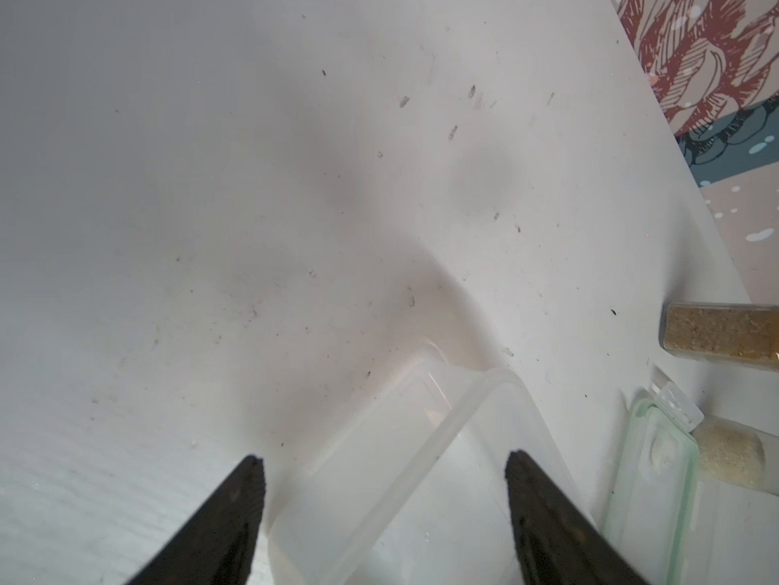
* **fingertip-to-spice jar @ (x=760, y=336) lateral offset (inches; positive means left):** -13
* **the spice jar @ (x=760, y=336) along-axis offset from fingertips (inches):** 7
